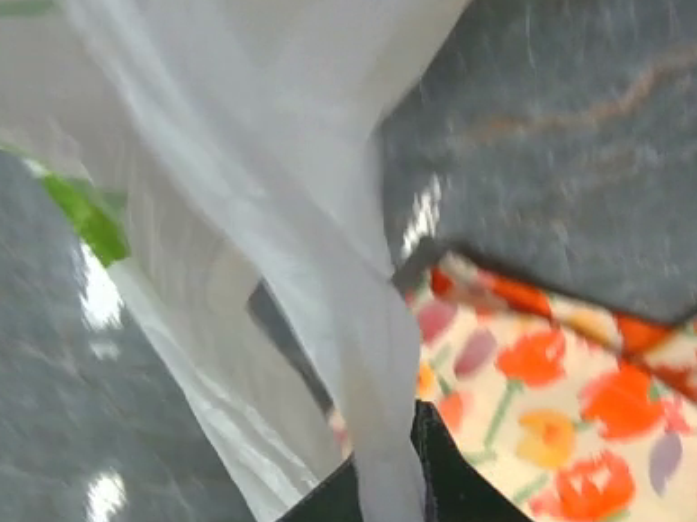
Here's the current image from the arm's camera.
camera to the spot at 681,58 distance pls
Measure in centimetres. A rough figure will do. 28 cm.
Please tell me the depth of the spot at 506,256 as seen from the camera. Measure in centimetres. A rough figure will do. 31 cm.
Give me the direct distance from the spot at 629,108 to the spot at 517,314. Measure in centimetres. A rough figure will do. 10 cm.
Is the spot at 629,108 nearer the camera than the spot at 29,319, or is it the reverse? The spot at 629,108.
